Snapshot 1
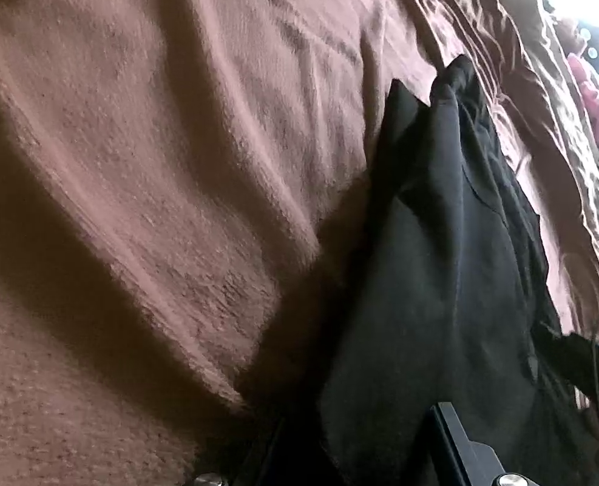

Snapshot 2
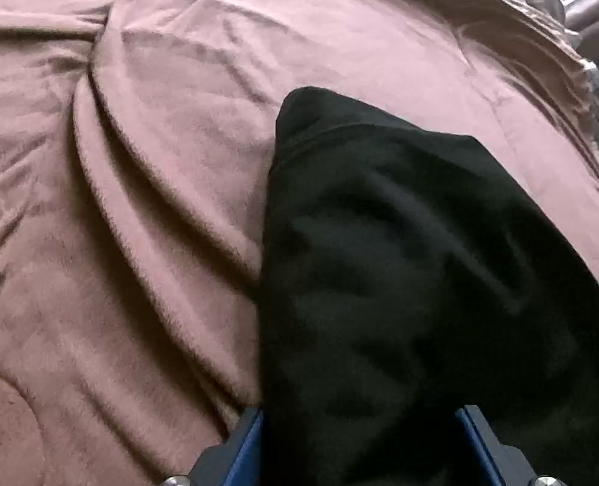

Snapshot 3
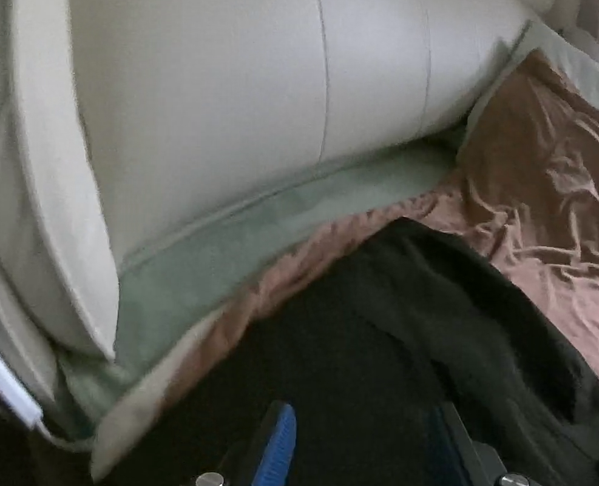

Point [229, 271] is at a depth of 35.8 cm.
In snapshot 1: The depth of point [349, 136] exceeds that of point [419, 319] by 6.6 cm.
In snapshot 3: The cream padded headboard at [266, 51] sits 31.5 cm from the camera.
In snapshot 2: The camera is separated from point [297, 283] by 12.4 cm.
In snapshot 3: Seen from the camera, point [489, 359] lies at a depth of 23.6 cm.
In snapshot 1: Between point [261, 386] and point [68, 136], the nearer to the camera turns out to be point [68, 136].
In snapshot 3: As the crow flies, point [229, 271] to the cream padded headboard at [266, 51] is 21.3 cm.
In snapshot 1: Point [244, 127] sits 12.9 cm from the camera.
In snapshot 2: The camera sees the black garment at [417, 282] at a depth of 12.3 cm.
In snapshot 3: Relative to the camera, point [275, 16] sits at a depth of 30.4 cm.
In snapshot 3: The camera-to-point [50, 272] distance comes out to 20.9 cm.
